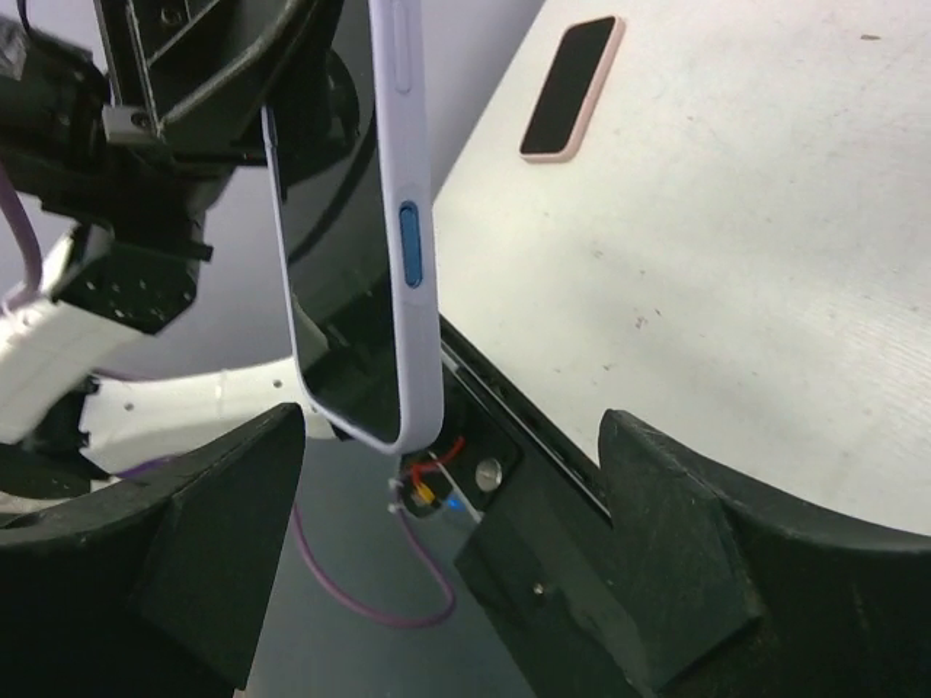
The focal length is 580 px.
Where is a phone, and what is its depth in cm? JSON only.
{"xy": [586, 51], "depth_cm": 56.7}
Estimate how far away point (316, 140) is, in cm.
15.3
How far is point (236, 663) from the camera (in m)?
0.103
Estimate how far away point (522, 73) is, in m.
0.657
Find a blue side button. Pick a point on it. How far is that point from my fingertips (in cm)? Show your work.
Where the fingertips would meet: pixel (451, 419), depth ~ 14.9 cm
Blue side button: pixel (409, 210), depth ~ 12.9 cm
Forward = object depth - fingertip depth = 12.9 - 14.9 = -2.0 cm
Right of the fingertips ~ -0.9 cm
Down from the fingertips ~ -5.0 cm
Distance = sqrt(forward**2 + right**2 + down**2) = sqrt((-2.0)**2 + (-0.9)**2 + (-5.0)**2) = 5.5 cm
